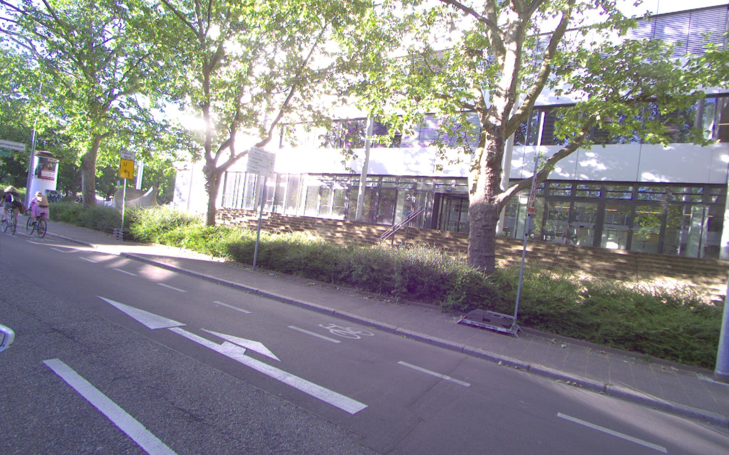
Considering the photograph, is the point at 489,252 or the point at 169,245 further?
the point at 169,245

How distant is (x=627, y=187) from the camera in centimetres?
2114

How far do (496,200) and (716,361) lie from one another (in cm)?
461

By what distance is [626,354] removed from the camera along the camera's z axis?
21.5ft

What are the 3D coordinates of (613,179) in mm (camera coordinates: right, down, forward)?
(11641, -2630, 17661)

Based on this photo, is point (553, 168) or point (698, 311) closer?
point (698, 311)

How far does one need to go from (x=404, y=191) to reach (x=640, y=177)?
12448mm

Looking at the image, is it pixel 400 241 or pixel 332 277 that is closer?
pixel 332 277

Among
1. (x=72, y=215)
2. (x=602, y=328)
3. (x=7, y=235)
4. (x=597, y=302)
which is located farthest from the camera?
(x=72, y=215)

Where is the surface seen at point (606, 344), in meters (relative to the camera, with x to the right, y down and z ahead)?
(4.38, 1.86, 6.81)

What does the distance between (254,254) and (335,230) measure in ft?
26.8

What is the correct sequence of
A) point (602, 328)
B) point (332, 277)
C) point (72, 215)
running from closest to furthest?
point (602, 328) → point (332, 277) → point (72, 215)

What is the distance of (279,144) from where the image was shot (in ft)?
97.1

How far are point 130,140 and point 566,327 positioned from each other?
24.6m

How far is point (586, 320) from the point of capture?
7.12 meters

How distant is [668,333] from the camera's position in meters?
6.53

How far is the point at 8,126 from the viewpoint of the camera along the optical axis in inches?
1483

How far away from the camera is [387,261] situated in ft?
31.6

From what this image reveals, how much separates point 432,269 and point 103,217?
15627 millimetres

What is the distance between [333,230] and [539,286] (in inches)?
516

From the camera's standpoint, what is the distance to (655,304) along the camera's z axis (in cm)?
767

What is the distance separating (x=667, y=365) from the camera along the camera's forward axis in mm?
6247

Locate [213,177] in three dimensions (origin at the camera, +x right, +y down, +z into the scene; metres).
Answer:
(-5.62, -2.14, 13.84)
